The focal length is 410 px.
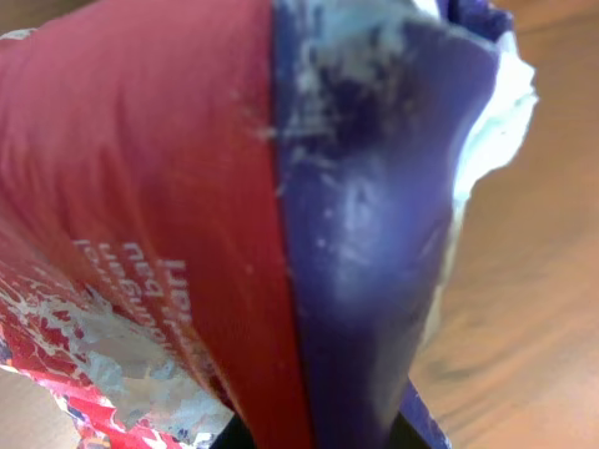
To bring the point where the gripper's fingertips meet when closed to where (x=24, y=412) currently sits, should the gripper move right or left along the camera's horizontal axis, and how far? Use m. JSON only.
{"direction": "left", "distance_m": 0.160}

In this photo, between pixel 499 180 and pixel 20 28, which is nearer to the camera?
pixel 20 28

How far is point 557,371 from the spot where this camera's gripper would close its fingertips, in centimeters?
38.7

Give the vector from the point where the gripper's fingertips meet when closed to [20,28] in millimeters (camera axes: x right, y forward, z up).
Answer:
(-162, 138, 148)

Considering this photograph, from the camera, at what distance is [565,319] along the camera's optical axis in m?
0.382

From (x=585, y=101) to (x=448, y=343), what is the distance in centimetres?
28.1

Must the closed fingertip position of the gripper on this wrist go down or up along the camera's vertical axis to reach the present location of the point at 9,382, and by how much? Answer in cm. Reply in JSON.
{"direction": "down", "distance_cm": 5.6}

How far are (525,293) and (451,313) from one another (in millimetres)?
86

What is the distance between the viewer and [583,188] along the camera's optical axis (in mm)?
393

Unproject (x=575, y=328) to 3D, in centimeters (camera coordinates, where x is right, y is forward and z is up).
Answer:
(26.9, 38.7, -10.2)

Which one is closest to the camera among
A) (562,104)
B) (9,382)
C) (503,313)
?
(9,382)

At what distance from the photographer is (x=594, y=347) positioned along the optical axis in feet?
1.298

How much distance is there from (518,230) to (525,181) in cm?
4.6

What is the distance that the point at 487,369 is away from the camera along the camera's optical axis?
34.8 centimetres

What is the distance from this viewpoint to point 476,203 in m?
0.346

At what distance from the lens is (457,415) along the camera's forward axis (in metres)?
0.336

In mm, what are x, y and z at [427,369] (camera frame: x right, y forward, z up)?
(104, 327, -118)

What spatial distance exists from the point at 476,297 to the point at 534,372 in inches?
3.95

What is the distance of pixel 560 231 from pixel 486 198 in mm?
98

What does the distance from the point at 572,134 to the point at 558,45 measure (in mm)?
86

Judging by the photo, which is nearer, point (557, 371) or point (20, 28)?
point (20, 28)

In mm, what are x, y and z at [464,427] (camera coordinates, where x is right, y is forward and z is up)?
(140, 339, -172)

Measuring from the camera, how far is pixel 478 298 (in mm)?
346

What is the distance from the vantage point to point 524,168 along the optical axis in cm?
36.6

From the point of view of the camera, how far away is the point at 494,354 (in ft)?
1.151

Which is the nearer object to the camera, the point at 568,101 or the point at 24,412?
the point at 24,412

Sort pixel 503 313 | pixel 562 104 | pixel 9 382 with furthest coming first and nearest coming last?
1. pixel 562 104
2. pixel 503 313
3. pixel 9 382
